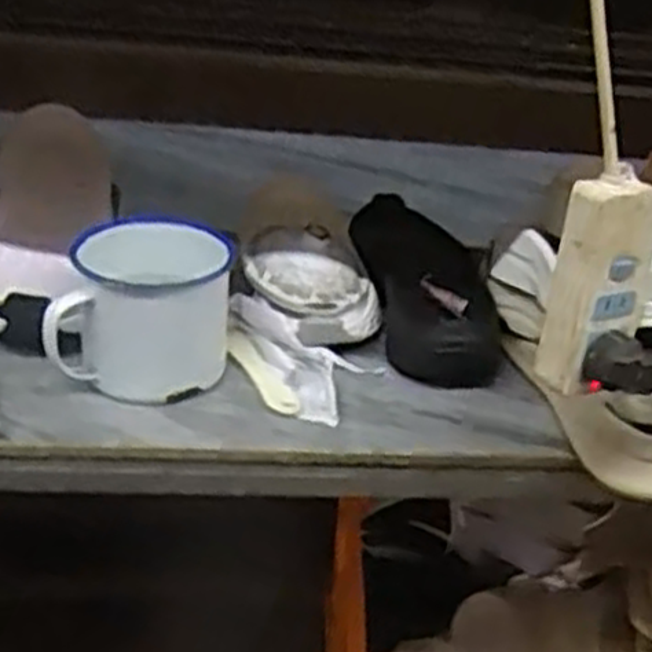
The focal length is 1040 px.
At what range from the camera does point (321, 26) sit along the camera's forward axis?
90.06 inches

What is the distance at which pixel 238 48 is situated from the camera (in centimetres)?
210.1

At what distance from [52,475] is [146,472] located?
0.06 metres

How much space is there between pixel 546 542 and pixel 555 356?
80.5cm

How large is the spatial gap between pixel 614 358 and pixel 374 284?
12.14 inches

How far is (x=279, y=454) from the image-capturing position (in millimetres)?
705

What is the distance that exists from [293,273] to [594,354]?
29.6cm

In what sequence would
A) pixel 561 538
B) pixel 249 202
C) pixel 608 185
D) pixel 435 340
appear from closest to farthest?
1. pixel 608 185
2. pixel 435 340
3. pixel 249 202
4. pixel 561 538

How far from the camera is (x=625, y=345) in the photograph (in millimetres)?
598

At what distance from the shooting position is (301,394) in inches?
29.68

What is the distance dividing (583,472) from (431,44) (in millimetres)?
1625

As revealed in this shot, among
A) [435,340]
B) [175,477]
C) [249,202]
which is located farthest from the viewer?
[249,202]

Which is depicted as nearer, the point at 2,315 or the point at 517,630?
the point at 2,315

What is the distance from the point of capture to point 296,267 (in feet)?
2.70

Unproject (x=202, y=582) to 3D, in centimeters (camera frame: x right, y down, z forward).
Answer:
(-16.8, 35.5, 147.2)

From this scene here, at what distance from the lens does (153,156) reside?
1126 mm

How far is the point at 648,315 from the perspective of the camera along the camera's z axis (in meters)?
0.61

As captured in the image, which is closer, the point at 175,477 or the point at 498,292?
the point at 175,477

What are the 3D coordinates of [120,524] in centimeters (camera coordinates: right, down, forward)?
(-28.1, 27.4, 148.1)

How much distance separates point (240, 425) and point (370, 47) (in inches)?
64.61

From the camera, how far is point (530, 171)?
1183 millimetres

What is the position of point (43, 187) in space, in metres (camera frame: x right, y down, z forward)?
(-0.240, -0.118, 0.928)

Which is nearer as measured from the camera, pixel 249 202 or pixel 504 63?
pixel 249 202
